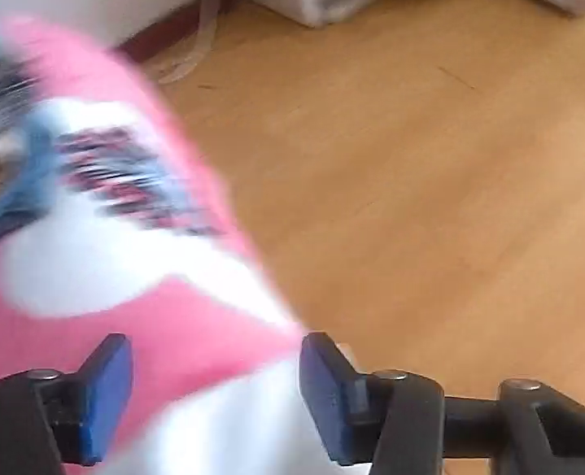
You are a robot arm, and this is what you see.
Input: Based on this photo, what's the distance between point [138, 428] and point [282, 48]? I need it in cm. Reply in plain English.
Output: roughly 107.3cm
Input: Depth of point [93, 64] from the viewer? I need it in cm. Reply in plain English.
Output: Estimated at 41.7cm.
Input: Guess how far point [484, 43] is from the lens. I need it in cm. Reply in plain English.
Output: Approximately 105.0cm.
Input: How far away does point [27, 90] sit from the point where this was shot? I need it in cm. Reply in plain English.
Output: About 27.5cm from the camera.
